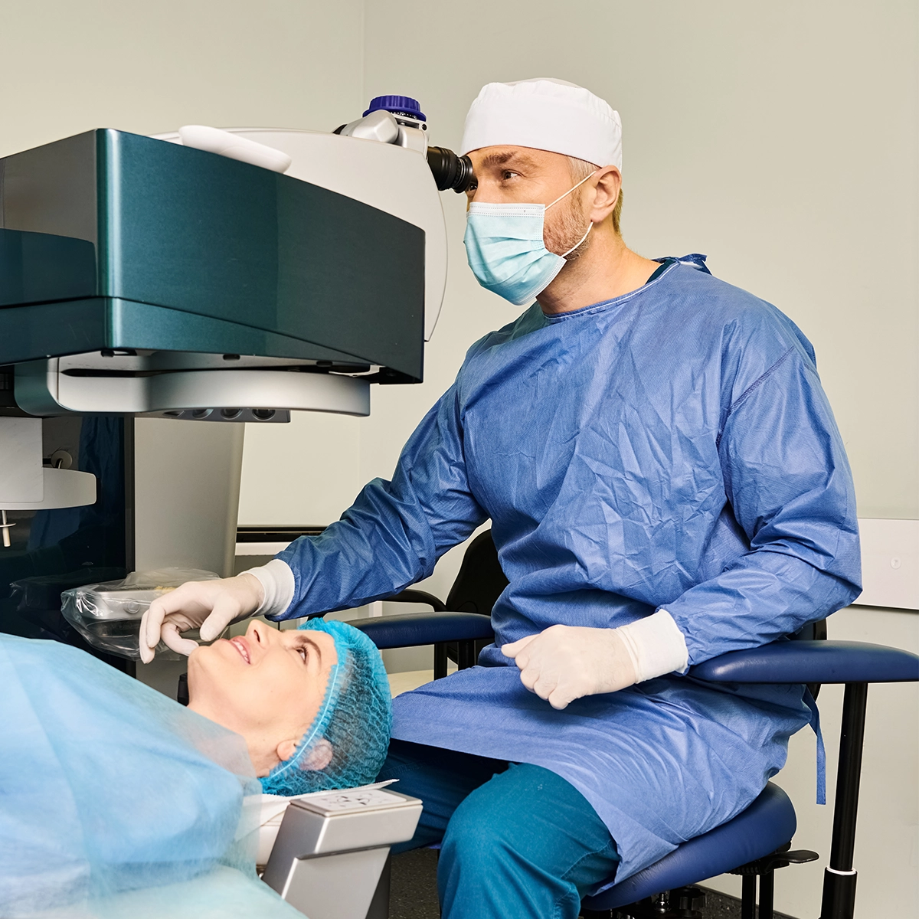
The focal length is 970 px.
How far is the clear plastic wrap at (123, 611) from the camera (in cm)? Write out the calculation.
Edge pixels: (65, 618), (218, 576)
Real span: about 21.2 cm
Span in the image = sqrt((218 - 65)^2 + (618 - 576)^2) = 159 px
Distance = focal length * real span / span in the image = 970 * 21.2 / 159 = 129.3 cm
